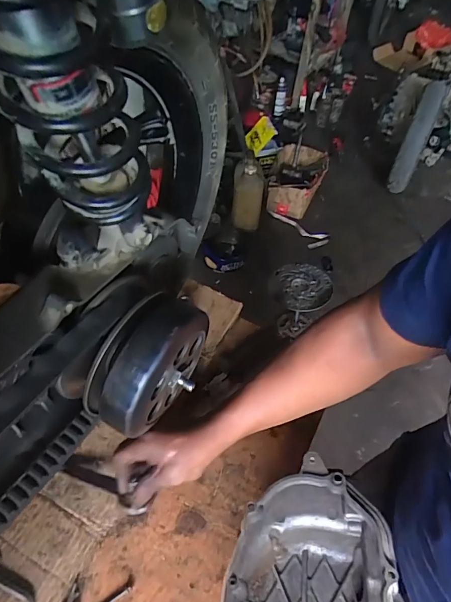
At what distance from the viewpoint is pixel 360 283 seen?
1.71 metres

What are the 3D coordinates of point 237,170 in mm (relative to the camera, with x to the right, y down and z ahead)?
(52, -544, 1688)

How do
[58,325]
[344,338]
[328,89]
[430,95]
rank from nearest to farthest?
[58,325], [344,338], [430,95], [328,89]

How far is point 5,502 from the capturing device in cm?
30.9

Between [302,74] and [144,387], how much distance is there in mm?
2536

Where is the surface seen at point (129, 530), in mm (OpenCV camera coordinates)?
(-118, 282, 494)

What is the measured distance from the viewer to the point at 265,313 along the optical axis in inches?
55.71

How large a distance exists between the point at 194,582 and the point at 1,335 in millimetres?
383

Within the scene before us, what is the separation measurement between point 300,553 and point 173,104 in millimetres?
504

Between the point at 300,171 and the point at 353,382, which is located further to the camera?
the point at 300,171

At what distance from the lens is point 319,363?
16.93 inches

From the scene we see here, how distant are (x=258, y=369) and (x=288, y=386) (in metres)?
0.16

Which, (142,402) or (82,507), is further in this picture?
(82,507)

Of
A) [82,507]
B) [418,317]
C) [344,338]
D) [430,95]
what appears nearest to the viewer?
[418,317]

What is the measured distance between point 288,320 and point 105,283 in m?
1.27

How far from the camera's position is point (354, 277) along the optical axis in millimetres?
1720

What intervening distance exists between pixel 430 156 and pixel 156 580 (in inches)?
91.93

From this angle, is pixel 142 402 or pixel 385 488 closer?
pixel 142 402

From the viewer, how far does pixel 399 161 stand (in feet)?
5.95

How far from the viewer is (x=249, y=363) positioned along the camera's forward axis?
600 mm

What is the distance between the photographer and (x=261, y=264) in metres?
1.73

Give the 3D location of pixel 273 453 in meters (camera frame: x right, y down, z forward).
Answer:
(0.066, 0.209, 0.548)

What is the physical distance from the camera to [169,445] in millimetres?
454
